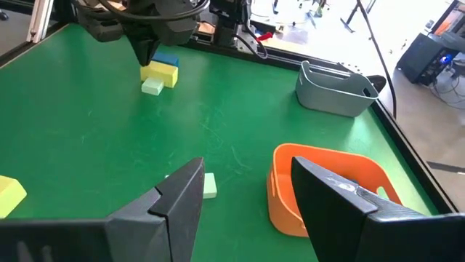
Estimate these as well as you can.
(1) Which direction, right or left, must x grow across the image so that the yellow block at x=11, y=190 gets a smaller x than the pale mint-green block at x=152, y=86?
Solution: right
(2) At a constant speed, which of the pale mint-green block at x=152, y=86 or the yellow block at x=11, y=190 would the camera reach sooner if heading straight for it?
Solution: the yellow block
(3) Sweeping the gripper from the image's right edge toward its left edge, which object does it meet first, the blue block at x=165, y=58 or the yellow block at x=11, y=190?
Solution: the blue block
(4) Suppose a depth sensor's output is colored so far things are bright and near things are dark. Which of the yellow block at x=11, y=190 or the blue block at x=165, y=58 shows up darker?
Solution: the yellow block
